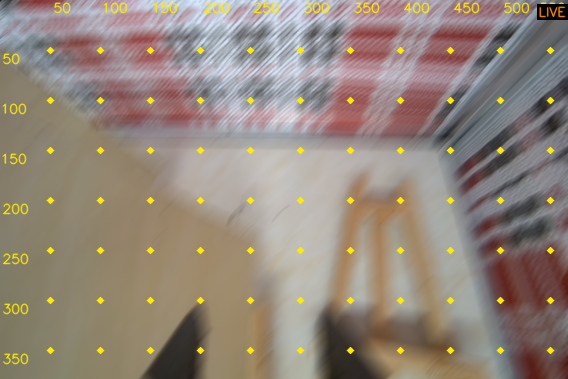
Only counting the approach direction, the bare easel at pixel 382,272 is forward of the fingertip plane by 21.5 centimetres.
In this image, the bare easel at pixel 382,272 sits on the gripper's right.
